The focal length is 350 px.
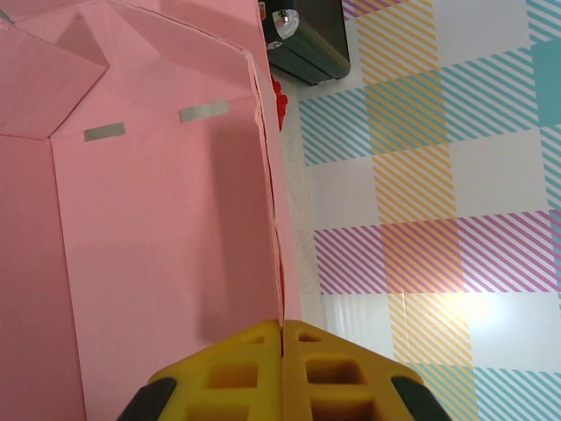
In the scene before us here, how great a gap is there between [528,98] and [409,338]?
297 millimetres

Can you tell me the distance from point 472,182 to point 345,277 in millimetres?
185

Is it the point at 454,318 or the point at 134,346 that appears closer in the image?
the point at 134,346

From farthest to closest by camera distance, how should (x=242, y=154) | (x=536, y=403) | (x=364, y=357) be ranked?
(x=536, y=403) → (x=242, y=154) → (x=364, y=357)

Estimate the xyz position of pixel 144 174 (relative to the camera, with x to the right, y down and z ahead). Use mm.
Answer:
(-56, -16, 146)

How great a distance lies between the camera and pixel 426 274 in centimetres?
40.5

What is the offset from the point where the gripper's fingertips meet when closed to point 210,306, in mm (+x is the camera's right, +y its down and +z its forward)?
(-29, 5, 52)

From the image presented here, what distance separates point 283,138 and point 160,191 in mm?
250

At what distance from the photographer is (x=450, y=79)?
0.385 m

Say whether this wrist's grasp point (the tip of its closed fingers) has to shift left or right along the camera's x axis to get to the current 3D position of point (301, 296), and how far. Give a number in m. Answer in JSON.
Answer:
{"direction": "right", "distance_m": 0.026}

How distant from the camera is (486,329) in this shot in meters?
0.382

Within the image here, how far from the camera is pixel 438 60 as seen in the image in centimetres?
38.9

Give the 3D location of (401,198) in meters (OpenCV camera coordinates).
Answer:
(0.150, -0.016, 0.412)

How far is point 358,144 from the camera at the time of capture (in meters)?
0.430

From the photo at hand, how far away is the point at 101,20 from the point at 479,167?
38.2 cm

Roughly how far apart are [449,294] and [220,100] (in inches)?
14.57

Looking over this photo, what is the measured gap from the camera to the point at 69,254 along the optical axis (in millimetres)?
148

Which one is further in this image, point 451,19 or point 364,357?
point 451,19

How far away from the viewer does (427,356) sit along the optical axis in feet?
1.343

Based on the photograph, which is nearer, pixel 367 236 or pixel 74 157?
pixel 74 157

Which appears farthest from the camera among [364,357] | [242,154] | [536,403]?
[536,403]

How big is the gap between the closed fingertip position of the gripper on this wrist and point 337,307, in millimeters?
377

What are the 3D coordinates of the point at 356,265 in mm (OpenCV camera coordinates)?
(102, 68, 438)

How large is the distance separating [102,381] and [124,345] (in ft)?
0.066

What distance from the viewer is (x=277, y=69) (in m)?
0.382

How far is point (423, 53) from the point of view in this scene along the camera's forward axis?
0.395 m

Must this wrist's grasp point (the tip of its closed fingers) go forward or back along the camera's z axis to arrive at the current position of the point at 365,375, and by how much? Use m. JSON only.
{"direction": "back", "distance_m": 0.029}
